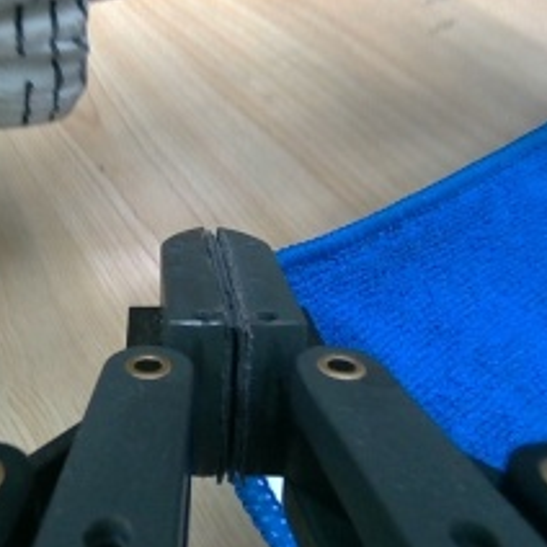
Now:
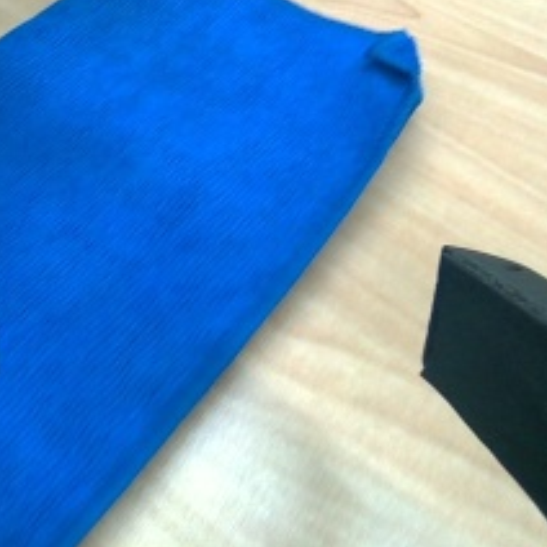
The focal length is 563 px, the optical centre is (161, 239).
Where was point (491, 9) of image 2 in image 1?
out of view
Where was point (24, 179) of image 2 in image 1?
out of view
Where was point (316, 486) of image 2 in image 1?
out of view
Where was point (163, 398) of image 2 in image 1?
out of view
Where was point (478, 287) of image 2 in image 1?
on the gripper
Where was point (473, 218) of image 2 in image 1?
out of view
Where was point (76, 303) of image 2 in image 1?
out of view
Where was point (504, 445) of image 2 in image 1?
on the gripper
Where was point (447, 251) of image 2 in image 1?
out of view
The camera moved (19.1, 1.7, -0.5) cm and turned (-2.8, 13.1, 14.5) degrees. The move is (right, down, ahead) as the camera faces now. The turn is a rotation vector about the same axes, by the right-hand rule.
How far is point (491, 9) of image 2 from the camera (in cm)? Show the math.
Match in image 1: out of view, so can't triangulate
Estimated depth ≈ 24.1 cm
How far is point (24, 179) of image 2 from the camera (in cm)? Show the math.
Match in image 1: out of view, so can't triangulate
Estimated depth ≈ 18.5 cm
